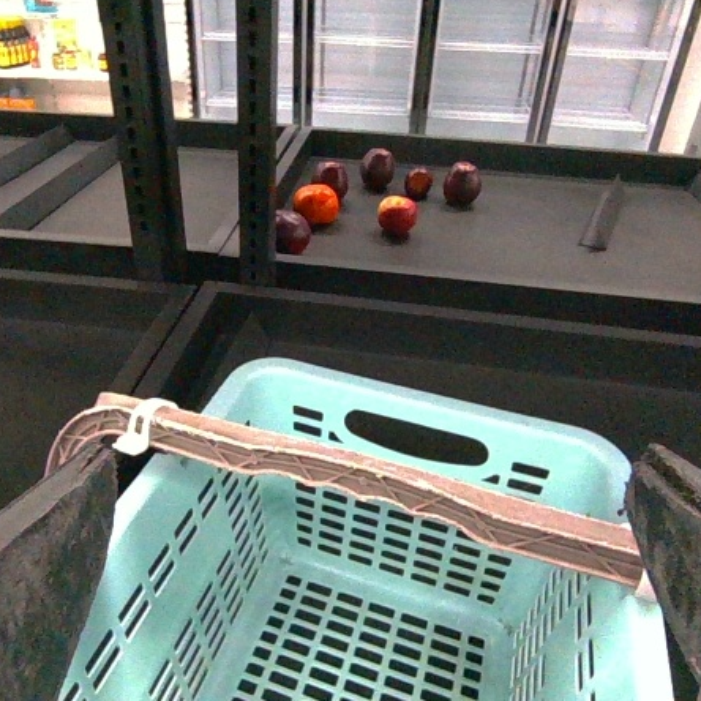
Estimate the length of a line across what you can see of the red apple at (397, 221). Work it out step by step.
True size ≈ 7.6 cm
Endpoints: (397, 196), (397, 237)
Size in pixels = 237 − 196 = 41 px
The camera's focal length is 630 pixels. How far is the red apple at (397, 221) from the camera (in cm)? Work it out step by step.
Depth = focal length × true size / size in pixels = 630 × 7.6 / 41 = 116.8 cm
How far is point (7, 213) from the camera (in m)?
1.143
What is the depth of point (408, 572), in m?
0.522
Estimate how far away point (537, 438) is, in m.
0.435
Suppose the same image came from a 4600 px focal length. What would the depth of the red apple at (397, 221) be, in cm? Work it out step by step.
Depth = focal length × true size / size in pixels = 4600 × 7.6 / 41 = 852.7 cm
